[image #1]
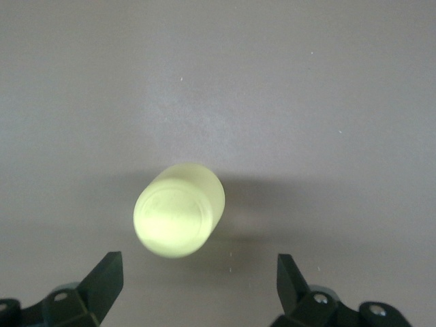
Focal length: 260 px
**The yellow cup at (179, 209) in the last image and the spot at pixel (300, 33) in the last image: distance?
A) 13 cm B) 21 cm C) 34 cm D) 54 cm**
B

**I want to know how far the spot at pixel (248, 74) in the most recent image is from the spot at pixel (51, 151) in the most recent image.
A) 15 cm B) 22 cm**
B

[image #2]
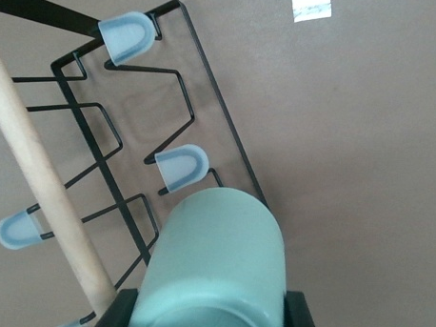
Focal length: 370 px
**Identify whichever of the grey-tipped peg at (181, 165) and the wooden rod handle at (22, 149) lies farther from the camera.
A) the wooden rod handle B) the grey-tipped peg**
B

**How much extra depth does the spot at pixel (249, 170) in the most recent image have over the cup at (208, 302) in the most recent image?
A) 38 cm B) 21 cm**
B

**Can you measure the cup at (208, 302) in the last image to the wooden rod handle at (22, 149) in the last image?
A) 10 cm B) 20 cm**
A

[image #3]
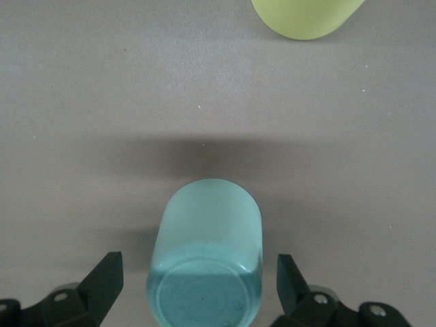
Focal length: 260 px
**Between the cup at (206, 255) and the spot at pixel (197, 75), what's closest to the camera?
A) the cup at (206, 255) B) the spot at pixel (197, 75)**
A

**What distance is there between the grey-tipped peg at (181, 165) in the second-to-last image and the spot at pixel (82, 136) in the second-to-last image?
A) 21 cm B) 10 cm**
A

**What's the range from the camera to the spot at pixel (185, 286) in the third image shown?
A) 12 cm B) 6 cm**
A

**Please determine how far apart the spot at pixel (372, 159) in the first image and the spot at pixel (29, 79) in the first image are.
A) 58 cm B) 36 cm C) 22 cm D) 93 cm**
B

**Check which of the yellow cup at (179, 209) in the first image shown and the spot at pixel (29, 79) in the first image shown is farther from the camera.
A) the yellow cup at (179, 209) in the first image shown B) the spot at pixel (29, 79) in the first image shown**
B

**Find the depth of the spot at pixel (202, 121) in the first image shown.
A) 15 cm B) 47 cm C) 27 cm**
C

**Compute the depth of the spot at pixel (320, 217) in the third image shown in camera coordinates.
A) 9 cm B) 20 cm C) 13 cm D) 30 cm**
B

